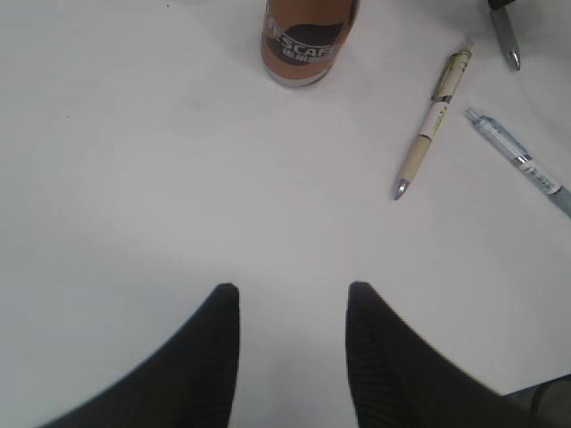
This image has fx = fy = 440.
Question: Does the beige pen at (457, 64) appear on the right-hand side relative to the gripper? Yes or no?
Answer: yes

Question: Distance and direction, both horizontal and vertical, from the gripper's aim to the coffee bottle? Use mm.
Answer: 9 millimeters right / 72 millimeters up

Question: My hand camera: how far up or down to the beige pen from my aim? Use mm.
Answer: 46 millimeters up

Question: In the direction the gripper is pointing, how far off is the coffee bottle? Use mm.
Answer: 180 millimeters

Question: How much more must the gripper move forward for its fingers to be level with the beige pen? Use mm.
Answer: 269 millimeters

